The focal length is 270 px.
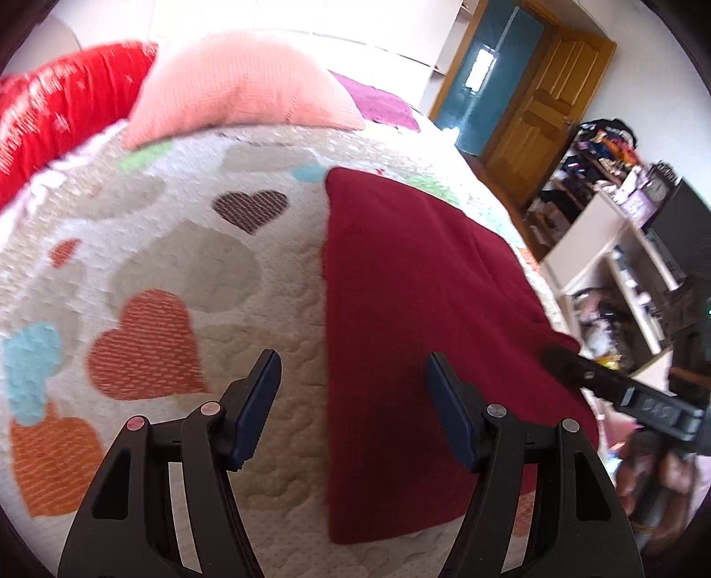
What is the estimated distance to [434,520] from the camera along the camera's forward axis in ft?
0.286

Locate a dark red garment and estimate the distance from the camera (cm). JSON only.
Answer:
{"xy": [422, 320], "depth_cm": 14.0}

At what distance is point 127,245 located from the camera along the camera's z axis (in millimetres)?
184

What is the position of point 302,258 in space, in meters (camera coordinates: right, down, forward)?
(-0.042, -0.029, 0.230)

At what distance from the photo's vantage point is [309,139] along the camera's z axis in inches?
15.05

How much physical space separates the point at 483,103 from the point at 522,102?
0.472m

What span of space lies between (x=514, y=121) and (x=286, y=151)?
9.808 feet

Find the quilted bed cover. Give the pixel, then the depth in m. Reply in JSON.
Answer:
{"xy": [187, 267], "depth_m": 0.190}

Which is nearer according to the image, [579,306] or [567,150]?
[579,306]

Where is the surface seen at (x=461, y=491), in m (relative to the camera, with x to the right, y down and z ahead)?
(0.050, 0.092, 0.094)

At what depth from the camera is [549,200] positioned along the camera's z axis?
161.0 centimetres

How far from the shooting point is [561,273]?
1260mm

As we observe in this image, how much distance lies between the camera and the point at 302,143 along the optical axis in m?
0.366

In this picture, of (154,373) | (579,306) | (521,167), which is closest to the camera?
(154,373)

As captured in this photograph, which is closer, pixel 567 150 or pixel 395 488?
pixel 395 488

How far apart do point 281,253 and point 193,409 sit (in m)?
0.143

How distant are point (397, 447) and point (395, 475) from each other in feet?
0.043

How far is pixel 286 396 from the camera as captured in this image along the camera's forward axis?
15.4 cm

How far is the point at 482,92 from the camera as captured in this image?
2139 mm
